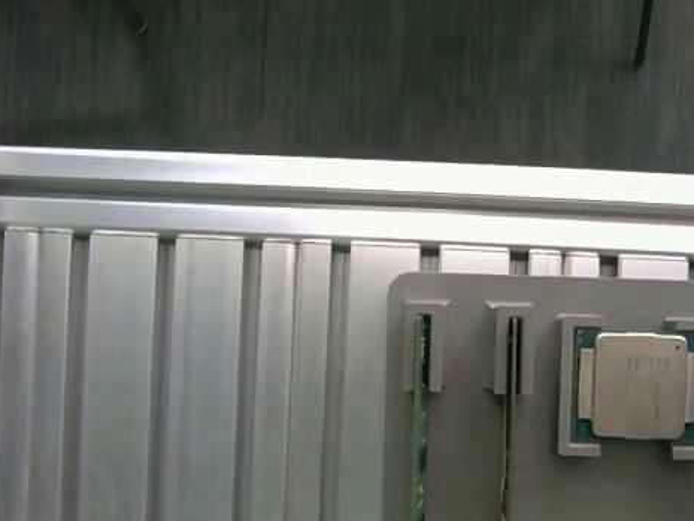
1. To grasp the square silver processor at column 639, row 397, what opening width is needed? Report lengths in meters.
~0.038 meters
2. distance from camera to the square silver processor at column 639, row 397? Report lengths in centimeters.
~23.9 centimeters
